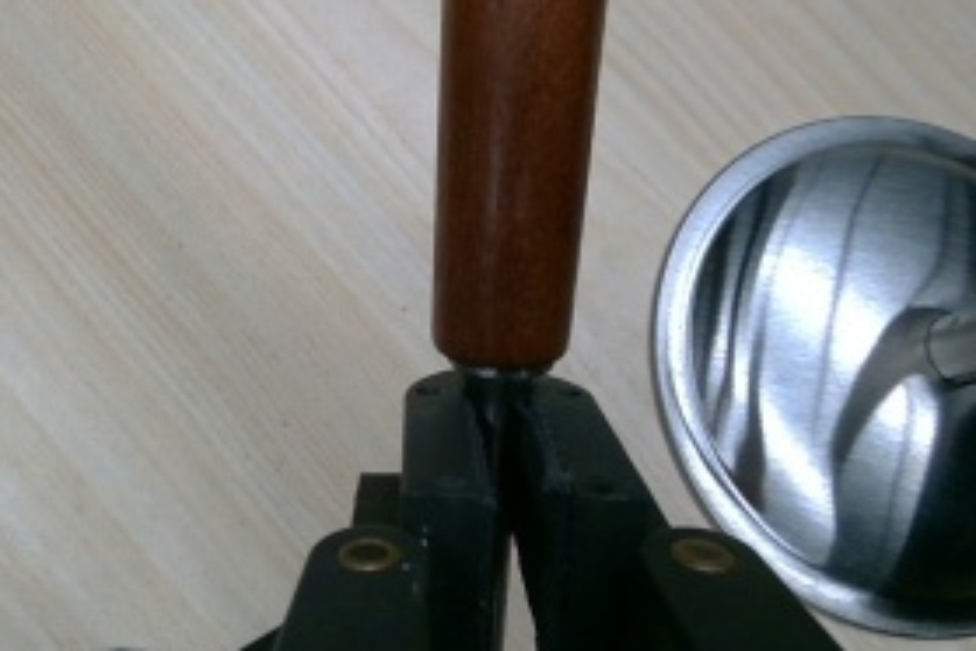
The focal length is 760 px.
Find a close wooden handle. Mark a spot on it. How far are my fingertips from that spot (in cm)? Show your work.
Where the fingertips would meet: pixel (485, 432), depth: about 11.2 cm
Close wooden handle: pixel (522, 12), depth: about 7.9 cm
Forward = object depth - fingertip depth = 7.9 - 11.2 = -3.3 cm
Right of the fingertips: about 0.1 cm
Down from the fingertips: about -4.6 cm
Total distance = sqrt(forward^2 + right^2 + down^2) = sqrt((-3.3)^2 + 0.1^2 + (-4.6)^2) = 5.7 cm
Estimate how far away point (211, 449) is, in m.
0.191
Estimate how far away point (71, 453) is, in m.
0.187
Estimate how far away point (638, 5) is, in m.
0.225
